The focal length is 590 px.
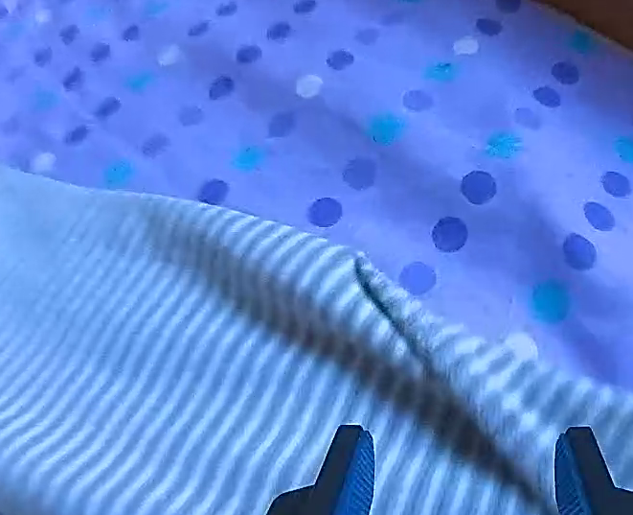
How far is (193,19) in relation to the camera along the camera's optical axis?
30.8cm

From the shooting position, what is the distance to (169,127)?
263 mm

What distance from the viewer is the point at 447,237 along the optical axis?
0.700ft

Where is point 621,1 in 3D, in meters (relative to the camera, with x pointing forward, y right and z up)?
(0.239, 0.141, 0.127)

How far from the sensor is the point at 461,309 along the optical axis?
0.645 feet

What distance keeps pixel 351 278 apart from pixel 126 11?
0.242m

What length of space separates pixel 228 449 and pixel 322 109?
14.9 cm

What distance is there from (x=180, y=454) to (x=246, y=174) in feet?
0.377

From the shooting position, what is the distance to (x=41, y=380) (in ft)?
0.652

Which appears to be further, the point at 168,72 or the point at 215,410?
the point at 168,72

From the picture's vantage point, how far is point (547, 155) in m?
0.227

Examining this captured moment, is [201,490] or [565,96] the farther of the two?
[565,96]

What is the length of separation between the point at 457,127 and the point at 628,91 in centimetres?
8.7

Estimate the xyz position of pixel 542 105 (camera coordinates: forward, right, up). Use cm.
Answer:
(24.2, 9.8, 6.8)

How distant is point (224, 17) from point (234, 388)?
0.684ft

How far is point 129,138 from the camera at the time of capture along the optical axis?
0.262m

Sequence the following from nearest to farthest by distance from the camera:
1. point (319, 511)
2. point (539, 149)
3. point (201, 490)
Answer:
point (319, 511), point (201, 490), point (539, 149)

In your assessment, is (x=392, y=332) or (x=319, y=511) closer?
(x=319, y=511)

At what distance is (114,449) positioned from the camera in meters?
0.179

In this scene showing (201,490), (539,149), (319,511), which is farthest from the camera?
(539,149)

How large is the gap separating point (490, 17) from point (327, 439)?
222 mm

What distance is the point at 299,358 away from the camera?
191 millimetres

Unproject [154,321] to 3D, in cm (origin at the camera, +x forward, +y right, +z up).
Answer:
(20.8, -5.9, -2.2)
